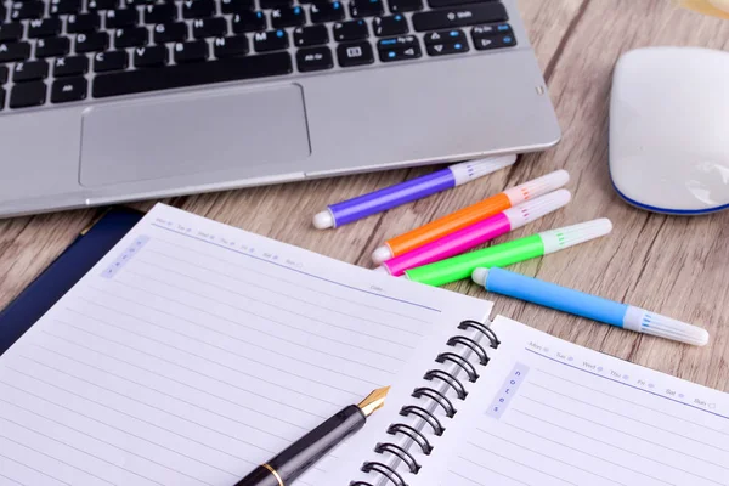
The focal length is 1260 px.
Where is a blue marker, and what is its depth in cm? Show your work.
Position in the image: (588, 306)
Opposite edges: (472, 275), (707, 340)
Apparent size = sqrt((707 - 472)^2 + (340 - 275)^2) = 244 px
True size ≈ 9.0 cm
Distance from the camera = focal length * true size / apparent size = 1260 * 9.0 / 244 = 46.5 cm
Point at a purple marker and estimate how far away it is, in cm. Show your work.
Position in the image: (408, 192)
Opposite edges: (314, 224), (515, 156)
Apparent size = sqrt((515 - 314)^2 + (224 - 156)^2) = 212 px
True size ≈ 8.5 cm
Distance from the camera = focal length * true size / apparent size = 1260 * 8.5 / 212 = 50.5 cm
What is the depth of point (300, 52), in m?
0.53
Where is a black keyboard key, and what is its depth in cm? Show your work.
Position in the image: (192, 74)
Opposite edges: (95, 86), (289, 62)
Apparent size = sqrt((289 - 95)^2 + (86 - 62)^2) = 195 px
True size ≈ 8.2 cm
Distance from the camera = focal length * true size / apparent size = 1260 * 8.2 / 195 = 53.0 cm
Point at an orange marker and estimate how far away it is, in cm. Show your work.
Position in the image: (469, 216)
Opposite edges: (372, 258), (569, 175)
Apparent size = sqrt((569 - 372)^2 + (258 - 175)^2) = 214 px
True size ≈ 8.4 cm
Distance from the camera = focal length * true size / apparent size = 1260 * 8.4 / 214 = 49.5 cm
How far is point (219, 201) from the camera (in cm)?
51.6
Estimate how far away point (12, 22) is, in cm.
54.6
